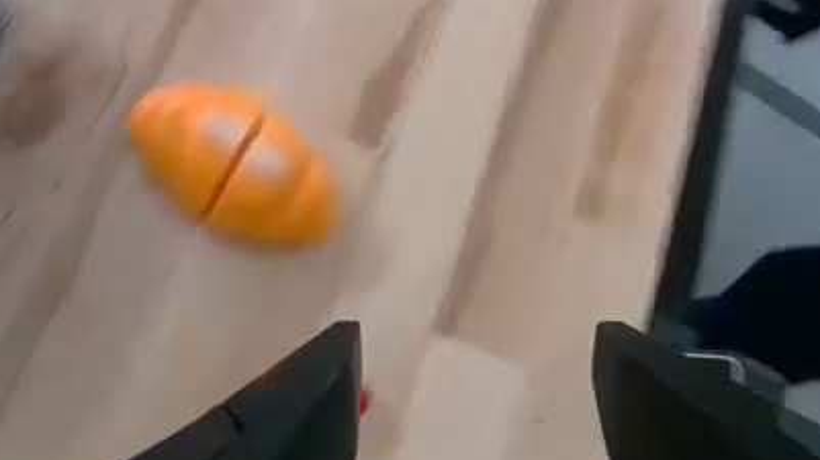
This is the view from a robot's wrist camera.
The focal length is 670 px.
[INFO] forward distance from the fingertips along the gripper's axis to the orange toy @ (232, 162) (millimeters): 104
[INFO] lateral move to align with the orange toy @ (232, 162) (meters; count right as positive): -0.072
